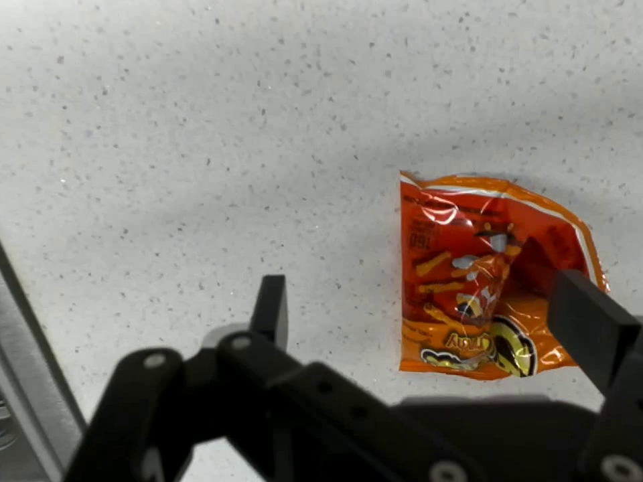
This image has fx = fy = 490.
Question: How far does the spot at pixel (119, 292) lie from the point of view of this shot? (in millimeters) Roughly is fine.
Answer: 292 mm

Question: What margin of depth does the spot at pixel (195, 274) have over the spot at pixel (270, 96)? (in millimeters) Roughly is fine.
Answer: 41 mm

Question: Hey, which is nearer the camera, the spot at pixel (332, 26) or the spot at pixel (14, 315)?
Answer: the spot at pixel (332, 26)

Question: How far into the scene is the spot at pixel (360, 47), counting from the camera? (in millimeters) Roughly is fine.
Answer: 234 mm

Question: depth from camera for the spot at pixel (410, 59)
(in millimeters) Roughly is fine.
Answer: 235 mm

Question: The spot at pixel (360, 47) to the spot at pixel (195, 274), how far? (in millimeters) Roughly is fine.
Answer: 154 mm

